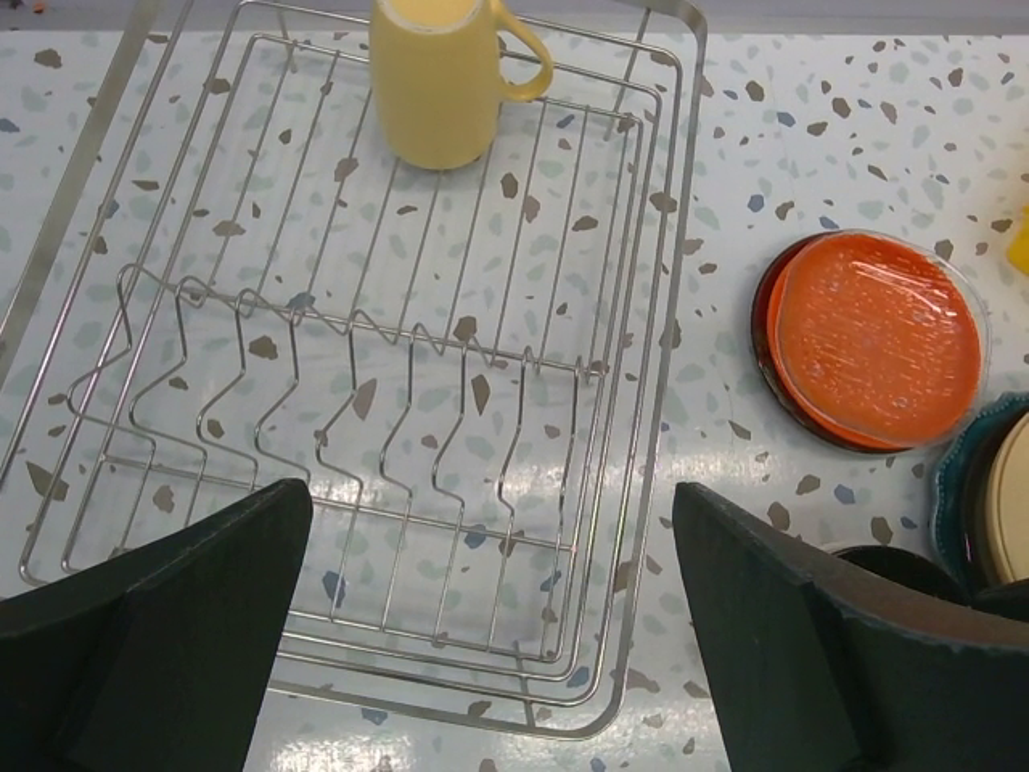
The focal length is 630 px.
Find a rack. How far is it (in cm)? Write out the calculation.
Location: (291, 304)
Edges: (22, 282), (665, 377)
Span in the image = √((665 − 22)² + (377 − 282)²) = 650 px
Actual span ≈ 42.0 cm
Distance from the camera = focal length × actual span / span in the image = 630 × 42.0 / 650 = 40.7 cm
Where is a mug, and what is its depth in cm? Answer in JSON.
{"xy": [441, 87], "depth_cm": 35.1}
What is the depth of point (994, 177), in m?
0.49
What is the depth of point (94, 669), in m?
0.07
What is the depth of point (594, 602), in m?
0.38
